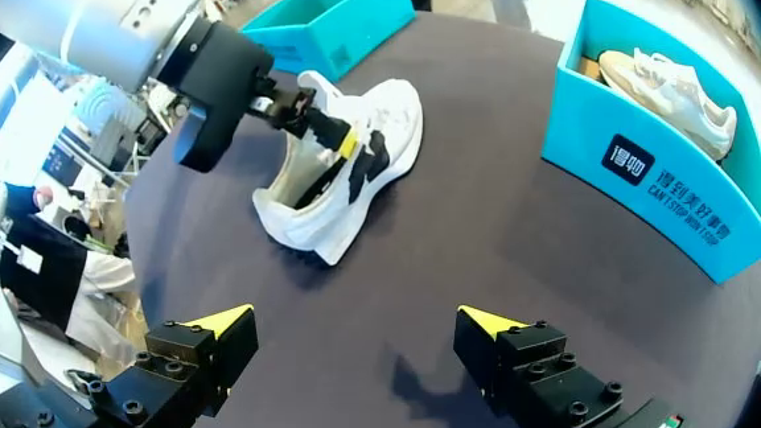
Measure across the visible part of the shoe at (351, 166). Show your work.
True size ≈ 13.8 cm
Opposite edges: (287, 141), (390, 182)
Size in pixels = sqrt((390 - 287)^2 + (182 - 141)^2) = 111 px
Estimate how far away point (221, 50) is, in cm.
16.2
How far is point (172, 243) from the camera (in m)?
0.491
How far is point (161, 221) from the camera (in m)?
0.550
